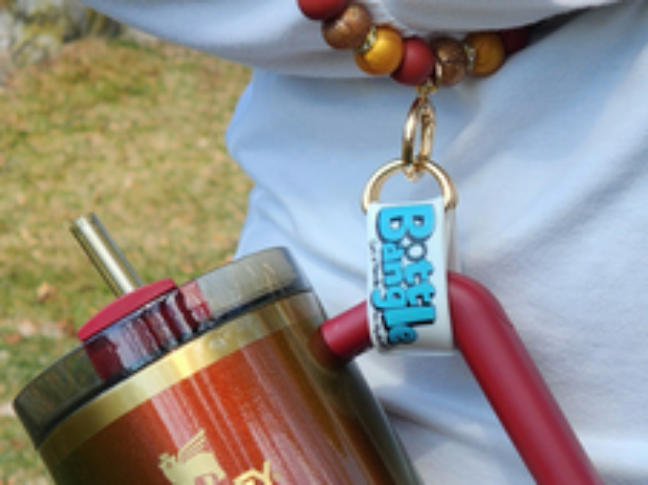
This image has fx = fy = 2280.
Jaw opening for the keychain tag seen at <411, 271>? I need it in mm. ~27 millimeters
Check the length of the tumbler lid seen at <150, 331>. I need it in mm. ~95 millimeters
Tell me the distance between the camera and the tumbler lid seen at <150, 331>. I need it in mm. ~687 millimeters
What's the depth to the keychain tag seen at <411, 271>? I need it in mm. ~702 millimeters
